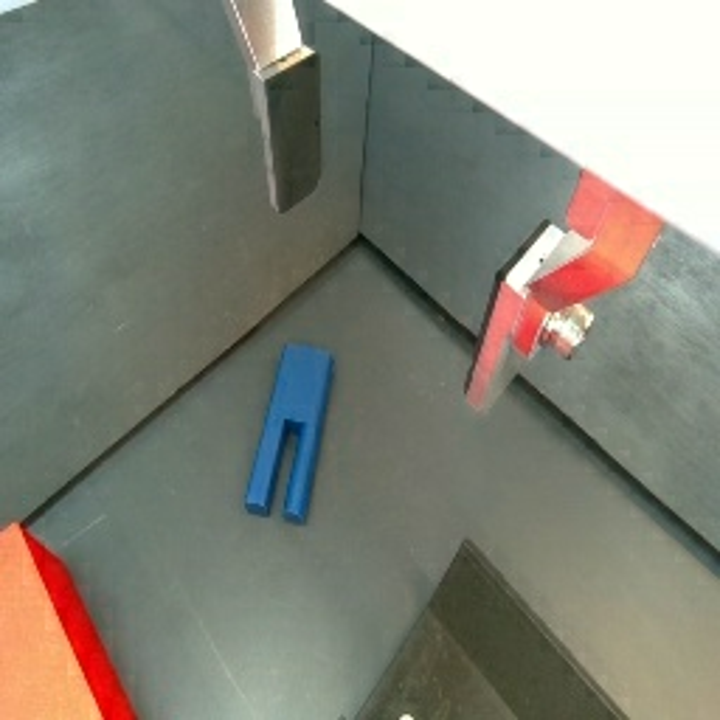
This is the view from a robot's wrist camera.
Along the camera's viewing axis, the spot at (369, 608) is 26.6 centimetres out.
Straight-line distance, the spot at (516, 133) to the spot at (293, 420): 23.7 centimetres.
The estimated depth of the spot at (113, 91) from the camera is 29.9 centimetres.
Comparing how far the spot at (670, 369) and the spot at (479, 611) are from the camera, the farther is the spot at (670, 369).
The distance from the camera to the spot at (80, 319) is 29.4 centimetres.
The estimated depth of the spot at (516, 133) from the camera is 34.1 centimetres.
